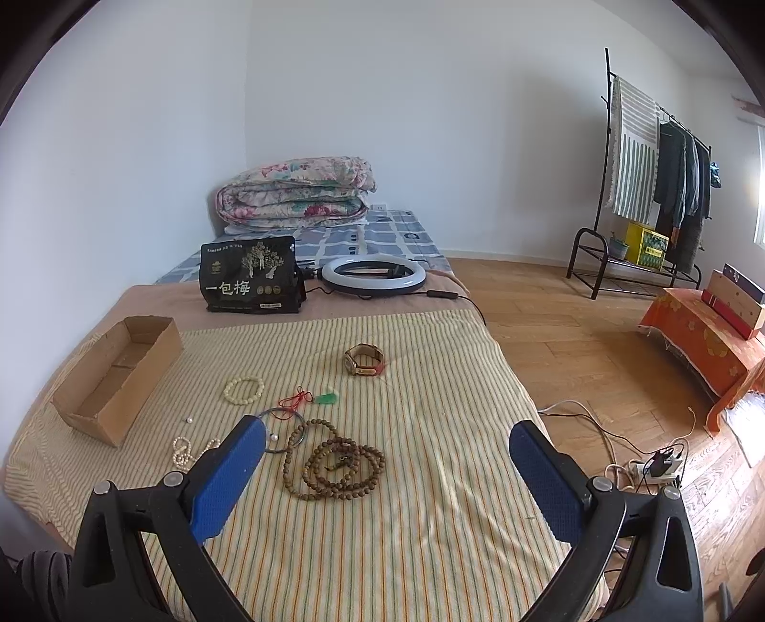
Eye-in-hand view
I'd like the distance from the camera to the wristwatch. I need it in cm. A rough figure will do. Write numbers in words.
forty-two centimetres

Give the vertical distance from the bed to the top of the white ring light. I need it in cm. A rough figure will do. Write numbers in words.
four centimetres

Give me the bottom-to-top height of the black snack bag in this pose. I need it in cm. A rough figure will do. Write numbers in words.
thirteen centimetres

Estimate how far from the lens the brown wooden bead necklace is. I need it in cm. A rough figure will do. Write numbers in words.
thirty-one centimetres

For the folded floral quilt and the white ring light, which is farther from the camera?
the folded floral quilt

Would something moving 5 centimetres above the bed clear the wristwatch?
yes

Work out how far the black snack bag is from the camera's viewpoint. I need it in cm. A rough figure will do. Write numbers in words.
fifty-six centimetres

